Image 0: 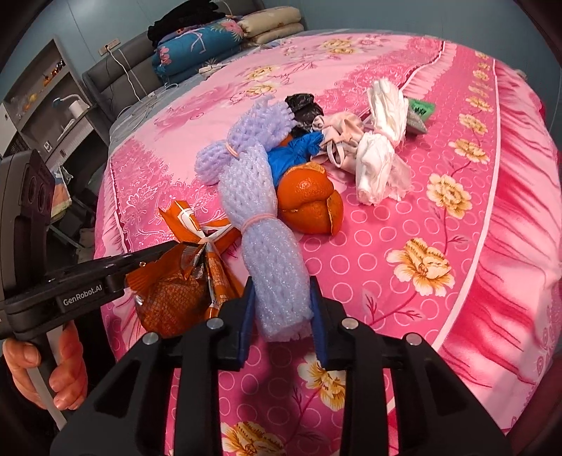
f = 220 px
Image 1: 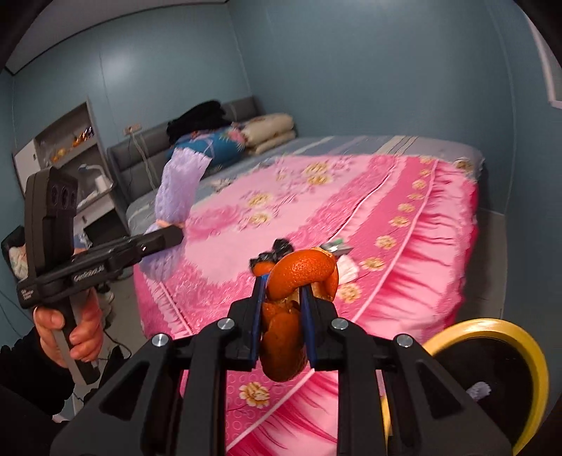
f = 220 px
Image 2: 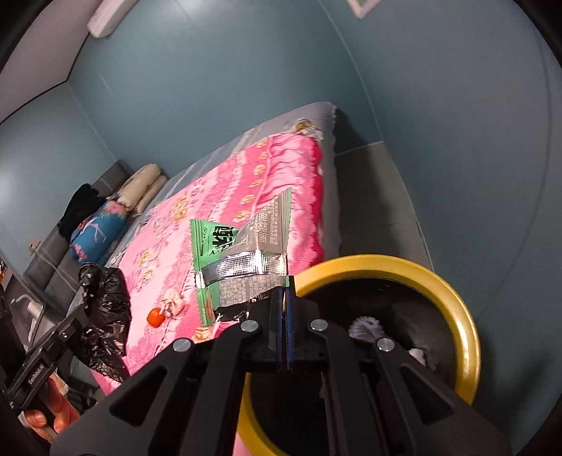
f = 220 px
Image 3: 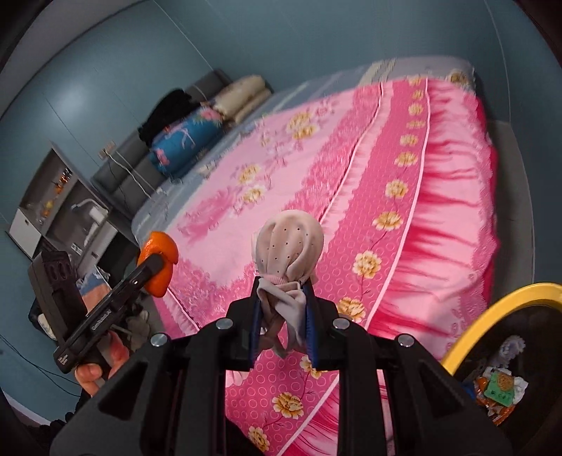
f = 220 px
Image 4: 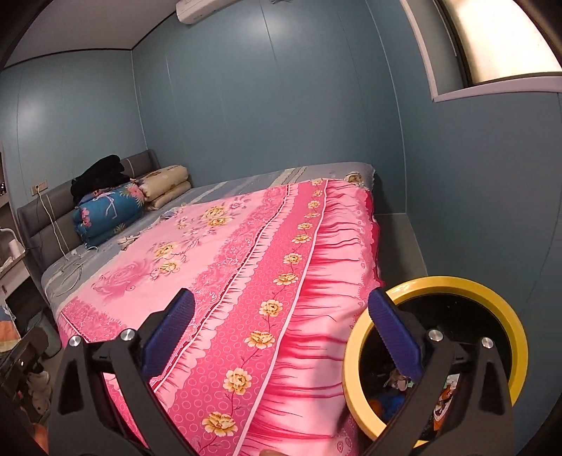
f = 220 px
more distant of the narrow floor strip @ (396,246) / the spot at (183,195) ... The spot at (183,195).
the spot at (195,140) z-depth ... 198 centimetres.
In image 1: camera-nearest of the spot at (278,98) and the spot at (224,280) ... The spot at (224,280).
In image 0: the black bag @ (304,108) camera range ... 24 centimetres.
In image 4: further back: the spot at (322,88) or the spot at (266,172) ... The spot at (266,172).
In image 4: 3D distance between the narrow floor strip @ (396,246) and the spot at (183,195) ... 192 centimetres.
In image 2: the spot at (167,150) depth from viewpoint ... 190 centimetres.
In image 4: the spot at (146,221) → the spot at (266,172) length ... 112 centimetres.
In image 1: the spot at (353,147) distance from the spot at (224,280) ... 123 centimetres.
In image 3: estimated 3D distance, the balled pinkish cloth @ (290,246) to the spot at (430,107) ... 66 centimetres.
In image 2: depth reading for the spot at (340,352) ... 7 centimetres.
